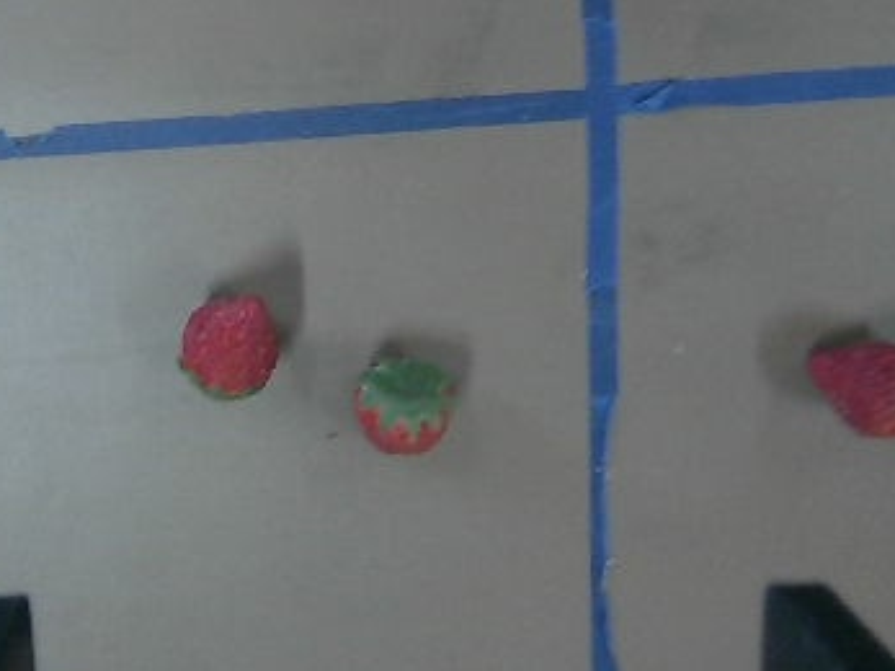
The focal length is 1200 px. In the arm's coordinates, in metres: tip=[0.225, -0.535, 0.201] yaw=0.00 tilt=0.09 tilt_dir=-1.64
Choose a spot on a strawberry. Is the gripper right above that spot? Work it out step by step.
Strawberry: pixel (230, 339)
Spot straight below the gripper: (347, 223)
Error right in the picture ≈ -0.038 m
Error up in the picture ≈ -0.030 m
Picture right, in the arm's axes = (cos(yaw), sin(yaw)) = (cos(0.00), sin(0.00)) = (1.000, 0.000)
Picture up, in the arm's axes = (-sin(yaw), cos(yaw)) = (0.000, 1.000)
Move = error right · picture right + error up · picture up = -0.038 · (1.000, 0.000) + (-0.030) · (0.000, 1.000) = (-0.038, -0.030) m
New position = tip + move = (0.225, -0.535) + (-0.038, -0.030) = (0.187, -0.565) m
Length of the move = √((-0.038)² + (-0.030)²) = 0.048 m
Lined up (within 0.02 m)? 0.048 ≥ 0.02, so no
